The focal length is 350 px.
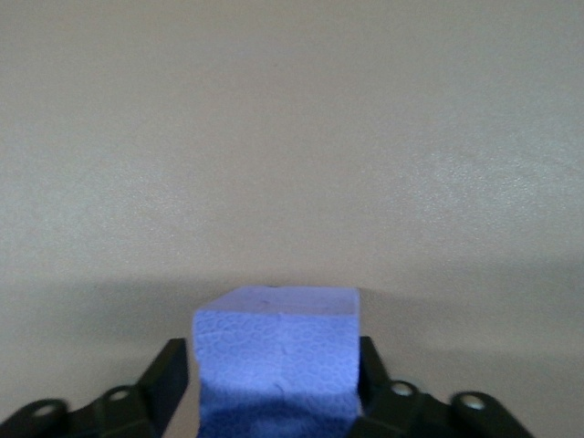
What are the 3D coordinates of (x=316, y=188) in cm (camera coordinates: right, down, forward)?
(1.1, -1.7, 18.4)

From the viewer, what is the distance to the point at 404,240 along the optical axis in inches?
6.98

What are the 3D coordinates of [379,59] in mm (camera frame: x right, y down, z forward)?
(45, -85, 185)

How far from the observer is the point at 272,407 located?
12.4 cm

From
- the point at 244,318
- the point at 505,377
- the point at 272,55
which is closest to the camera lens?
the point at 244,318

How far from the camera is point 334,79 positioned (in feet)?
0.612

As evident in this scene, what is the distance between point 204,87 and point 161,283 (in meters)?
0.110

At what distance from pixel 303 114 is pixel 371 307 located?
0.348 feet

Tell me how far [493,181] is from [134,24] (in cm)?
21.4

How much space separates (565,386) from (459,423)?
10.9 cm

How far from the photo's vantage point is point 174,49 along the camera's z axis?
0.198 metres

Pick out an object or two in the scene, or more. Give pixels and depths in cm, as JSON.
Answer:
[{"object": "purple block", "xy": [278, 338], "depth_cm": 12.4}]

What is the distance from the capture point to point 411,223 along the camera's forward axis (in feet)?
0.583

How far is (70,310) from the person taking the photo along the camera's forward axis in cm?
19.4

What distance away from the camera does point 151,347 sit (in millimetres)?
188

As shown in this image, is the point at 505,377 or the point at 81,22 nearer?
the point at 505,377

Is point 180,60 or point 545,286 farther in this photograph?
point 180,60

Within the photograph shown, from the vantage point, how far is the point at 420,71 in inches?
7.17
